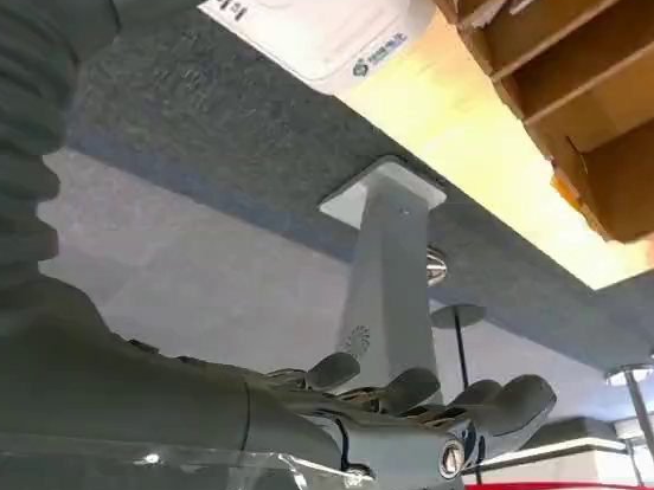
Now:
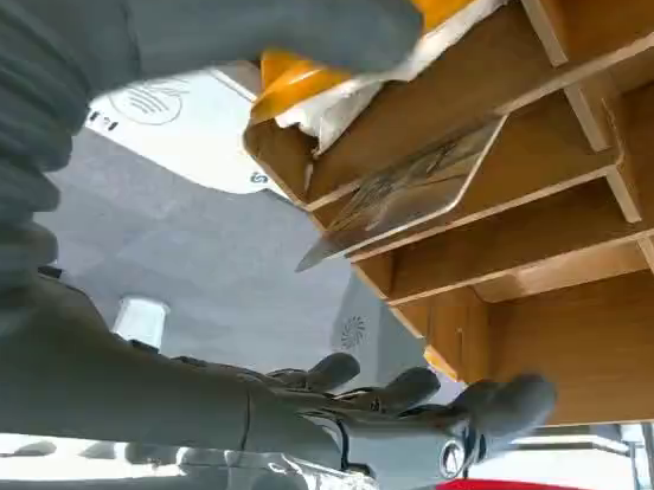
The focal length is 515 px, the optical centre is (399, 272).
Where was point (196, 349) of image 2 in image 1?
hidden
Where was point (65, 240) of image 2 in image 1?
hidden
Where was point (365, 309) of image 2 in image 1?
[369, 318]
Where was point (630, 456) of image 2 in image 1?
[629, 453]
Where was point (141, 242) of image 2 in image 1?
[122, 292]
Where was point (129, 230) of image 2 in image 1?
[109, 280]
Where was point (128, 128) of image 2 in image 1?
[253, 12]
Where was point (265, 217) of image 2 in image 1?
[249, 248]
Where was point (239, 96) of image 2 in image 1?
out of view
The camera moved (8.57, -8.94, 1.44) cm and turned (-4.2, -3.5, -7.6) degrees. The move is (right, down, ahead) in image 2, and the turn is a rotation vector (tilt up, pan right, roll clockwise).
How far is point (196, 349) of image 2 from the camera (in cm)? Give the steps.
Same point in image 1: hidden, so can't triangulate
Depth by eye ≈ 379.7 cm
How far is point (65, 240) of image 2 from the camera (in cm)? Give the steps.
Same point in image 1: hidden, so can't triangulate
Depth by eye ≈ 222.4 cm
